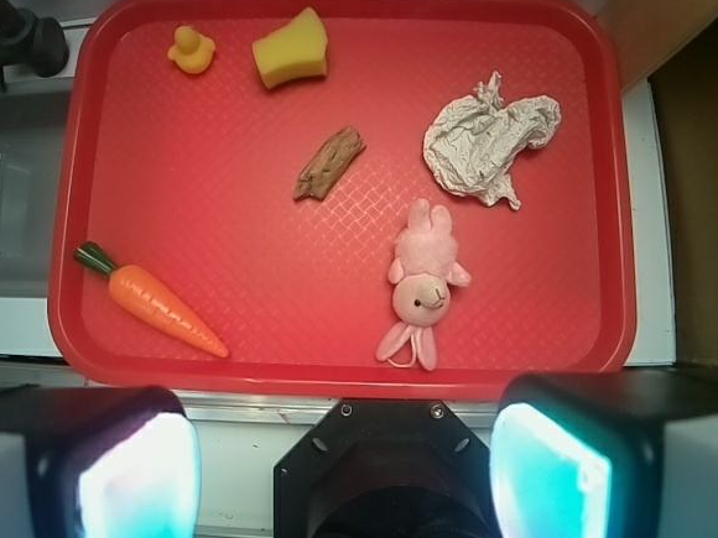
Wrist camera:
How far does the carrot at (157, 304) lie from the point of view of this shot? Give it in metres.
It's 0.259 metres away.
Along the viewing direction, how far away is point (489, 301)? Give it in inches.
That's 11.4 inches.
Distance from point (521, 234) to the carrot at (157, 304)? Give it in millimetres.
Around 256 millimetres, point to point.
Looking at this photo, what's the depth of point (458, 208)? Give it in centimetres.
29.6 centimetres, roughly.
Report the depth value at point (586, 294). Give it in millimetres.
Maybe 294 millimetres.
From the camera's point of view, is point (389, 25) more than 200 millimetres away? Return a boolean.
true
